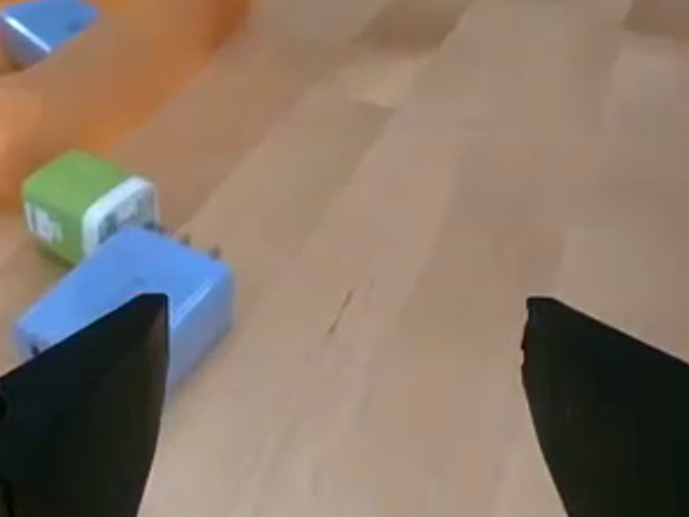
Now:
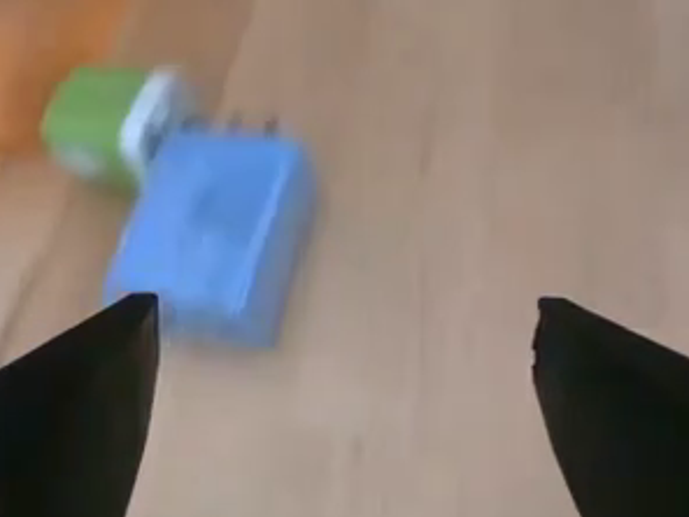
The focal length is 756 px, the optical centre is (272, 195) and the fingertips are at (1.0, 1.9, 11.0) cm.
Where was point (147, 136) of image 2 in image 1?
[108, 222]
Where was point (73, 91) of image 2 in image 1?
[64, 163]
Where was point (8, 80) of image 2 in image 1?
[12, 140]
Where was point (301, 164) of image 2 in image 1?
[227, 284]
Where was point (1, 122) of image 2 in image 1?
out of view
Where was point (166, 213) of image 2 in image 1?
[91, 287]
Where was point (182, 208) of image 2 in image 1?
[107, 287]
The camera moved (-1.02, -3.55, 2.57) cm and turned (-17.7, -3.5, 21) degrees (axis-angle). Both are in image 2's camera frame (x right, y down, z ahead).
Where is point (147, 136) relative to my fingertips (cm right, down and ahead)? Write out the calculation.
In image 1: (108, 222)
Lens distortion: small
Without the rotation = (108, 222) rotated by (17.7, 3.5, -21) degrees = (129, 40)
Disparity in y = 40 - 136 = -96 px
Pixels from centre = 40 - 195 = -155 px
Depth = (focal length × move down - pixels from centre × move ahead) / disparity = (756 × (-3.55) - (-155) × 2.57) / (-96) = (-2683.8 - (-398.35)) / (-96) = -2285.45 / (-96) = 23.8 cm
Right of the camera = (x - centre x) × depth / focal length = (147 - 272) × 23.8 / 756 = -3.9 cm
Down from the camera = (y - centre y) × depth / focal length = (136 - 195) × 23.8 / 756 = -1.9 cm
Offset = (right, down, depth) - fingertips = (-3.9, -1.9, 23.8) - (1.0, 1.9, 11.0) = (-4.9, -3.8, 12.8) cm
Between the fingers? no
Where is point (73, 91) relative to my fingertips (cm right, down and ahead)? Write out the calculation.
In image 1: (64, 163)
Lens distortion: small
Without the rotation = (64, 163) rotated by (17.7, 3.5, -21) degrees = (63, -1)
Disparity in y = -1 - 91 = -92 px
Pixels from centre = -1 - 195 = -196 px
Depth = (focal length × move down - pixels from centre × move ahead) / disparity = (756 × (-3.55) - (-196) × 2.57) / (-92) = (-2683.8 - (-503.72)) / (-92) = -2180.08 / (-92) = 23.7 cm
Right of the camera = (x - centre x) × depth / focal length = (73 - 272) × 23.7 / 756 = -6.2 cm
Down from the camera = (y - centre y) × depth / focal length = (91 - 195) × 23.7 / 756 = -3.3 cm
Offset = (right, down, depth) - fingertips = (-6.2, -3.3, 23.7) - (1.0, 1.9, 11.0) = (-7.2, -5.2, 12.7) cm
Between the fingers? no
